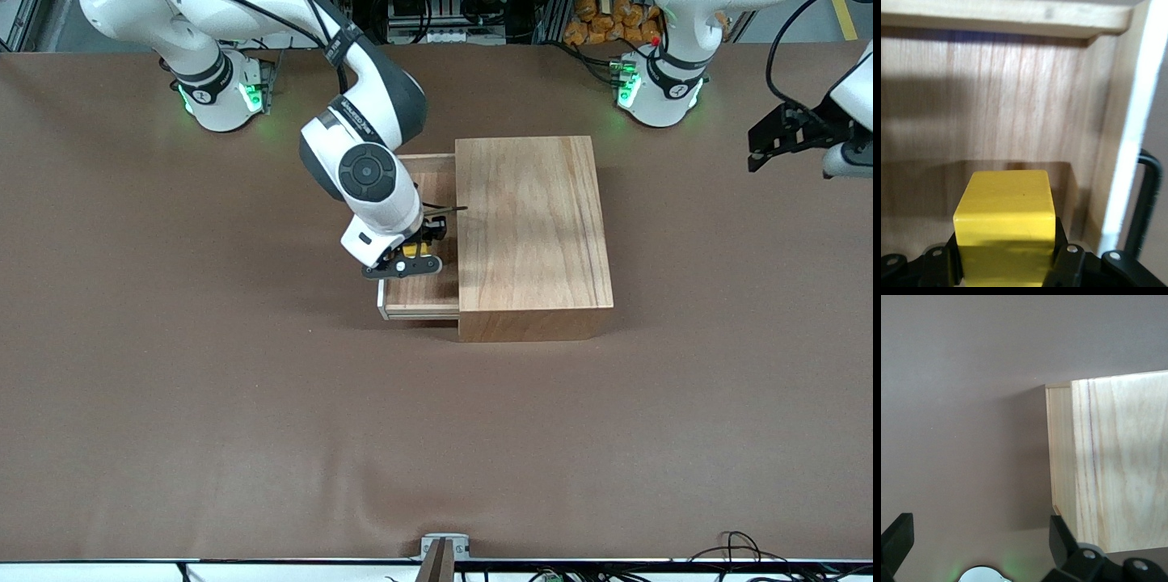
(1) I'm aiming for the wooden box @ 1126,463: left or right from here?
Solution: right
(2) In gripper-forward terms, how far away is the wooden box @ 1126,463 from the tips, in millimetres?
Solution: 262
